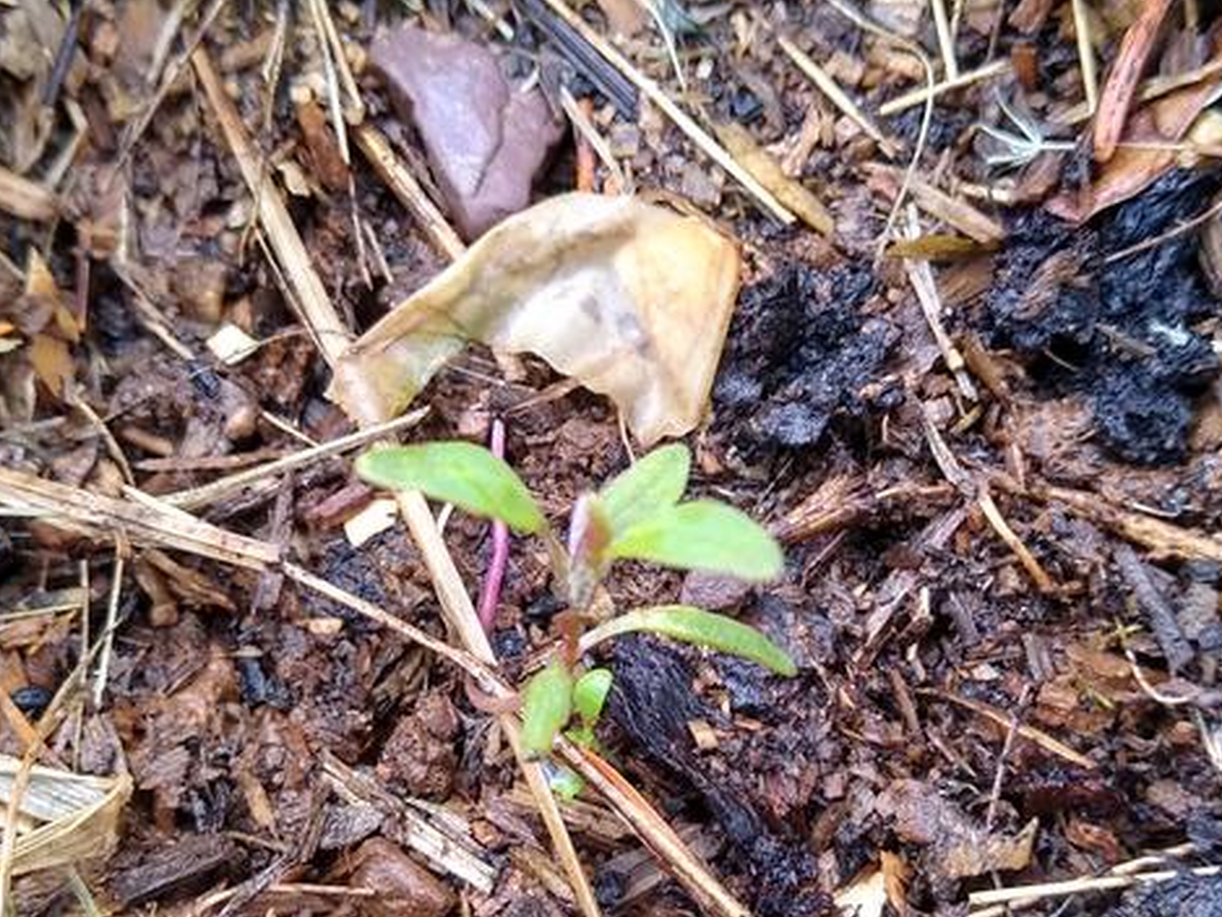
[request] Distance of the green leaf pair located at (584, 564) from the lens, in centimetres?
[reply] approx. 20.8 centimetres
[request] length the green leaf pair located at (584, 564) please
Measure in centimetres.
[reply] approx. 4.0 centimetres
